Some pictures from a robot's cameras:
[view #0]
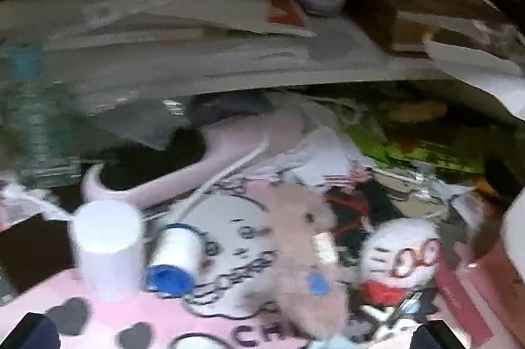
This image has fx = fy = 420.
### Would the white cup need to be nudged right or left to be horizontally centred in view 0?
right

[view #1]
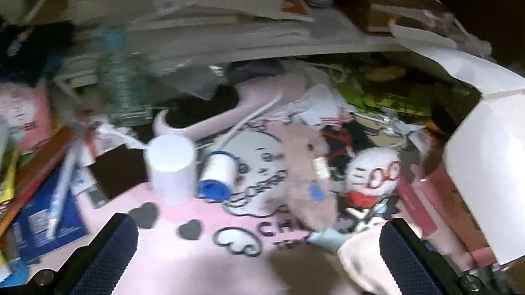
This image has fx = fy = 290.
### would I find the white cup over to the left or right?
left

